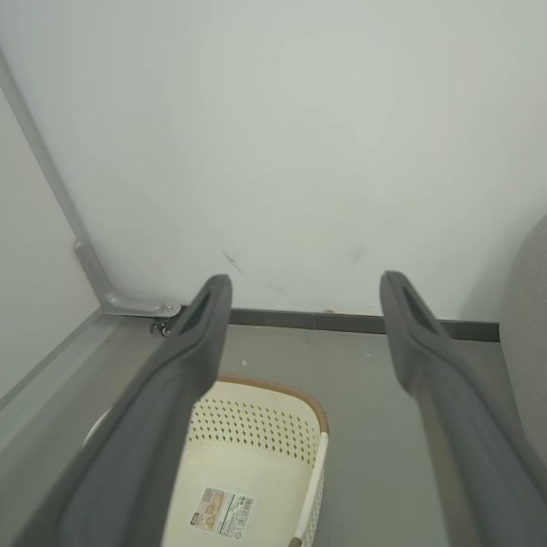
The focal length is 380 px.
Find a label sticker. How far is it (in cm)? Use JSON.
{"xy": [222, 511], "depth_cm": 52.7}
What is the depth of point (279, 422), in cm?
53.8
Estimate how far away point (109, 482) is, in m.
0.057
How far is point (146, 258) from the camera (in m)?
0.826
